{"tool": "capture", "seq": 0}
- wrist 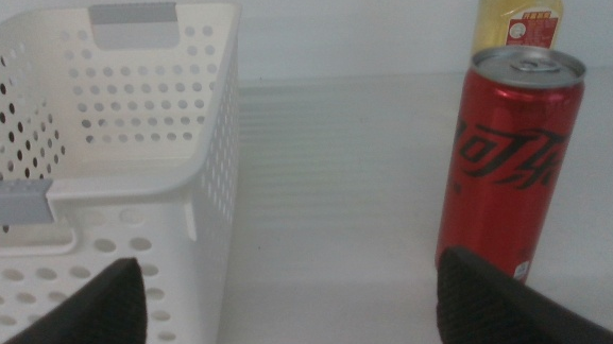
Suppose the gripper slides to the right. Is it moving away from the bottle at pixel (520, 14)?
No.
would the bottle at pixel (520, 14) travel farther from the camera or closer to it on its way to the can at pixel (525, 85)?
Closer.
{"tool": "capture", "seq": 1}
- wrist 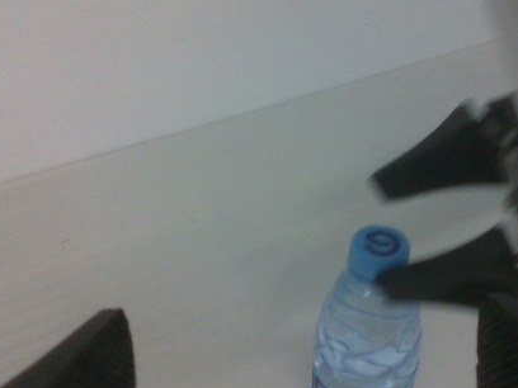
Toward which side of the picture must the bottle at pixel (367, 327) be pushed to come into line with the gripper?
Left.
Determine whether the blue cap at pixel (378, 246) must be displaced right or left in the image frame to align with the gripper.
Left.
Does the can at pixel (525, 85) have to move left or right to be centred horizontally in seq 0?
Left.
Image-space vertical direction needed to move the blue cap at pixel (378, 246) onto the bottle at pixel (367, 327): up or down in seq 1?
Down.
